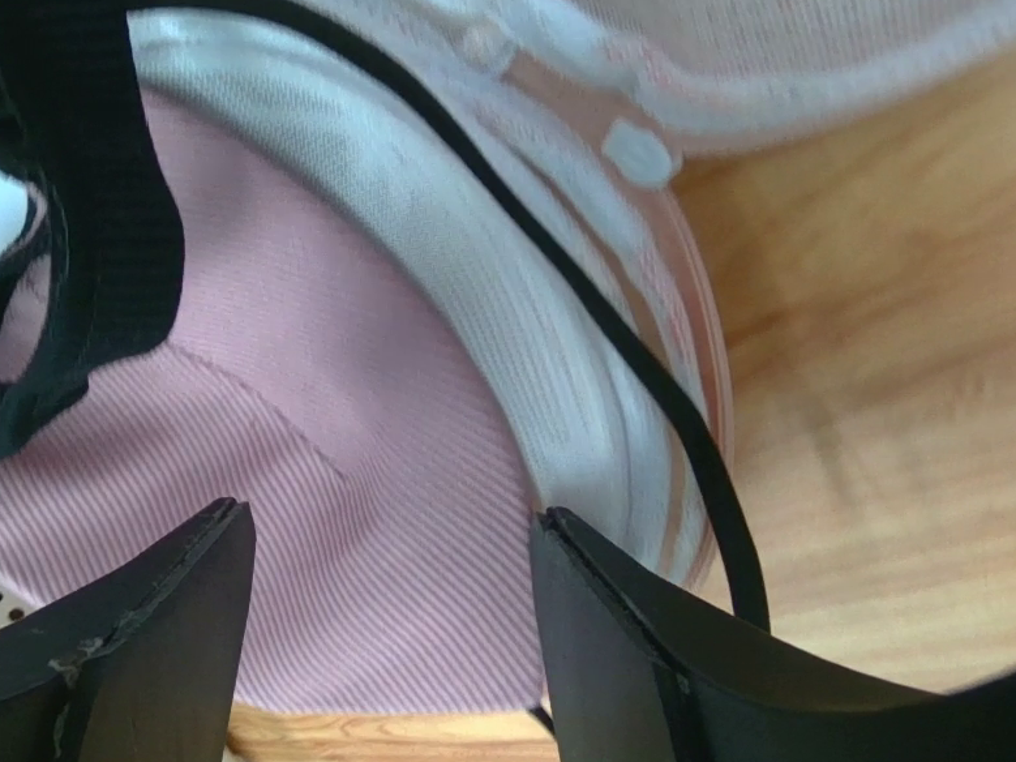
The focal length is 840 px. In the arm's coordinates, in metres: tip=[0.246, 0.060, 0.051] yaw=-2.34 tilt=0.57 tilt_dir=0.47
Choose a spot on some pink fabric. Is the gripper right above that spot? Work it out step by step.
Pink fabric: at (311, 409)
Going straight down, the gripper lands at: (416, 481)
Gap right in the picture: about -0.023 m
Gap up in the picture: about 0.007 m
Picture right, in the arm's axes = (cos(yaw), sin(yaw)) = (cos(-2.34), sin(-2.34)) = (-0.696, -0.718)
Picture up, in the arm's axes = (-sin(yaw), cos(yaw)) = (0.718, -0.696)
Move = gap right * picture right + gap up * picture up = -0.023 * (-0.696, -0.718) + 0.007 * (0.718, -0.696) = (0.021, 0.012) m
Goal = tip + move = (0.246, 0.060) + (0.021, 0.012) = (0.267, 0.072) m
Distance to move = sqrt(0.021^2 + 0.012^2) = 0.024 m
Lined up (within 0.02 m)? 0.024 >= 0.02, so no
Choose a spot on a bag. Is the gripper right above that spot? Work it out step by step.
Bag: at (427, 354)
Going straight down, the gripper lands at: (416, 481)
Gap right in the picture: about -0.002 m
Gap up in the picture: about 0.023 m
Picture right, in the arm's axes = (cos(yaw), sin(yaw)) = (cos(-2.34), sin(-2.34)) = (-0.696, -0.718)
Picture up, in the arm's axes = (-sin(yaw), cos(yaw)) = (0.718, -0.696)
Move = gap right * picture right + gap up * picture up = -0.002 * (-0.696, -0.718) + 0.023 * (0.718, -0.696) = (0.018, -0.015) m
Goal = tip + move = (0.246, 0.060) + (0.018, -0.015) = (0.264, 0.045) m
Distance to move = sqrt(0.018^2 + (-0.015)^2) = 0.023 m
Lined up (within 0.02 m)? 0.023 >= 0.02, so no
